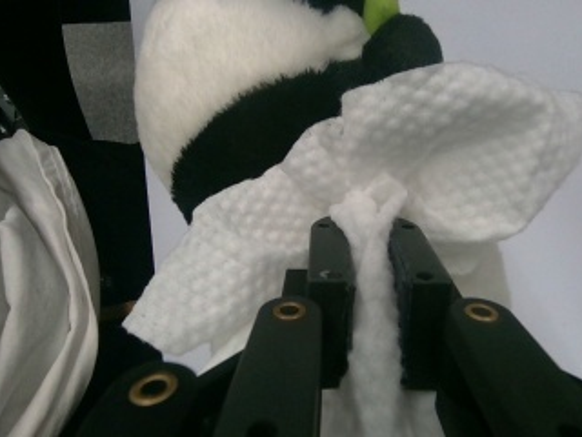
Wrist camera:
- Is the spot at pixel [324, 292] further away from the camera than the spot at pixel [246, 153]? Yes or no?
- No.
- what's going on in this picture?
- a black gripper is pinching a white textured wipe in front of a black and white plush toy, with some white fabric off to the left.
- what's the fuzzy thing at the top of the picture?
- a black and white plush toy
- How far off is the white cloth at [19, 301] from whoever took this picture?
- 26.6 cm.
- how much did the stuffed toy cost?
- can't tell from the photo
